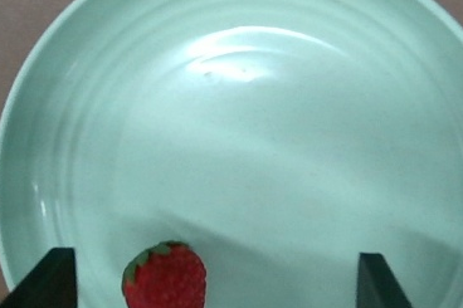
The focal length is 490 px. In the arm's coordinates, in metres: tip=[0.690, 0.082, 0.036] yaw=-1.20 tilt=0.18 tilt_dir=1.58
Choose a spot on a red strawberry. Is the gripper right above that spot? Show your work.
Red strawberry: at (164, 279)
Going straight down, the gripper lands at: (237, 246)
Gap right in the picture ≈ -0.024 m
Gap up in the picture ≈ -0.008 m
Picture right, in the arm's axes = (cos(yaw), sin(yaw)) = (cos(-1.20), sin(-1.20)) = (0.362, -0.932)
Picture up, in the arm's axes = (-sin(yaw), cos(yaw)) = (0.932, 0.362)
Move = gap right × picture right + gap up × picture up = -0.024 × (0.362, -0.932) + (-0.008) × (0.932, 0.362) = (-0.016, 0.019) m
Goal = tip + move = (0.690, 0.082) + (-0.016, 0.019) = (0.674, 0.101) m
Distance to move = √((-0.016)² + 0.019²) = 0.025 m
Lined up (within 0.02 m)? 0.025 ≥ 0.02, so no
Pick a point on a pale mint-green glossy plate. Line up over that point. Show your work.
Pale mint-green glossy plate: at (259, 99)
Going straight down, the gripper lands at: (237, 246)
Gap right in the picture ≈ 0.011 m
Gap up in the picture ≈ 0.060 m
Picture right, in the arm's axes = (cos(yaw), sin(yaw)) = (cos(-1.20), sin(-1.20)) = (0.362, -0.932)
Picture up, in the arm's axes = (-sin(yaw), cos(yaw)) = (0.932, 0.362)
Move = gap right × picture right + gap up × picture up = 0.011 × (0.362, -0.932) + 0.060 × (0.932, 0.362) = (0.060, 0.011) m
Goal = tip + move = (0.690, 0.082) + (0.060, 0.011) = (0.750, 0.093) m
Distance to move = √(0.060² + 0.011²) = 0.061 m
Lined up already (within 0.02 m)? 0.061 ≥ 0.02, so no
